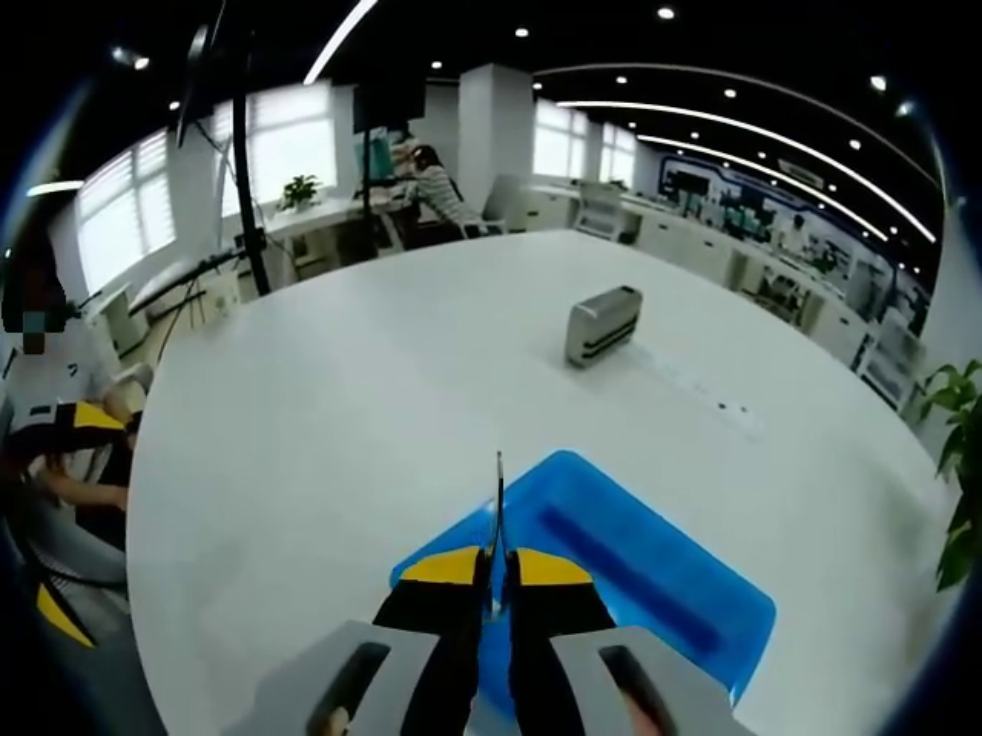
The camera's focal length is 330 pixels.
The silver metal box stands 69 millimetres high.
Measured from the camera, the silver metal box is 308 millimetres away.
